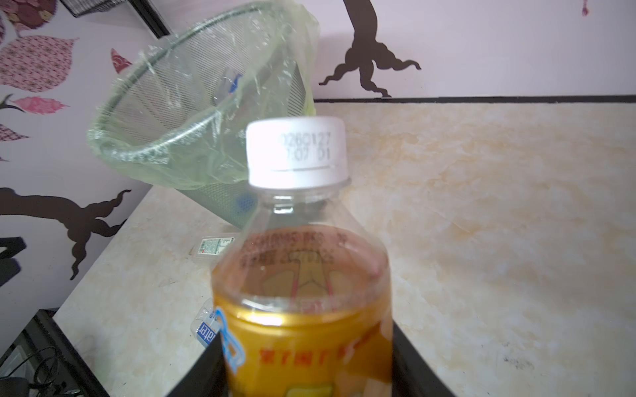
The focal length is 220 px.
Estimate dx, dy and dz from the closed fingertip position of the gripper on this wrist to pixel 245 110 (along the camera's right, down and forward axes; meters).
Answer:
(-0.053, -0.113, 0.099)

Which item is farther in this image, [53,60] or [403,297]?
[53,60]

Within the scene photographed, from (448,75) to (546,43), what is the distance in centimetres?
14.5

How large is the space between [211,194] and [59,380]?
0.495 meters

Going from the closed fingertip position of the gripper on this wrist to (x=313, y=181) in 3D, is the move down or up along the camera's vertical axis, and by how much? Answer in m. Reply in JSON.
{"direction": "up", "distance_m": 0.052}

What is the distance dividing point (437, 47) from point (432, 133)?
164 mm

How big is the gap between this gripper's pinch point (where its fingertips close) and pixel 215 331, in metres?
0.300

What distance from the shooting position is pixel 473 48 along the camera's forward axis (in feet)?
1.396

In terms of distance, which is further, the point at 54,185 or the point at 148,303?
the point at 54,185

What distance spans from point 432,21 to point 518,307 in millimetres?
458

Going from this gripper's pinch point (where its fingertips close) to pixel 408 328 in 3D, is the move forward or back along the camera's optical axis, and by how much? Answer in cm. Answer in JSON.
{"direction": "forward", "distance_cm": 20.3}

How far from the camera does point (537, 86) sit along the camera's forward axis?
42.4 centimetres

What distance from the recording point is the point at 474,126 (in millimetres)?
423

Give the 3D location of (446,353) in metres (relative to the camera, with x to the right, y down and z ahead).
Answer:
(0.169, 0.190, 0.273)

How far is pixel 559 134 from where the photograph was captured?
0.364m

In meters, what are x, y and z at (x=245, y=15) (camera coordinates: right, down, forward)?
(-0.090, -0.234, 0.324)

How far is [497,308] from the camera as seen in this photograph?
0.280 metres

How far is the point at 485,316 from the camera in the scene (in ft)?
0.917

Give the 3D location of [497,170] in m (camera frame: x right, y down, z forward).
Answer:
(0.311, -0.027, 0.367)

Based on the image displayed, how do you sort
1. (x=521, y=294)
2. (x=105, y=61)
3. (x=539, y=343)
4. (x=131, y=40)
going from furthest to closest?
(x=131, y=40)
(x=105, y=61)
(x=521, y=294)
(x=539, y=343)

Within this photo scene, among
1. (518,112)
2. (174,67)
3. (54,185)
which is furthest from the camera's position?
(54,185)

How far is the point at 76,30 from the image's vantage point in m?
0.527

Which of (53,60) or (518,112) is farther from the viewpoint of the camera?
(53,60)

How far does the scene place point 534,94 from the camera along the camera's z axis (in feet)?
1.427

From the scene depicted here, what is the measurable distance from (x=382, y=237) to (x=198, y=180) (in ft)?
0.942

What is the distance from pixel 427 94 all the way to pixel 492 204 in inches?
11.35

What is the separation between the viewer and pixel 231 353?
61 millimetres
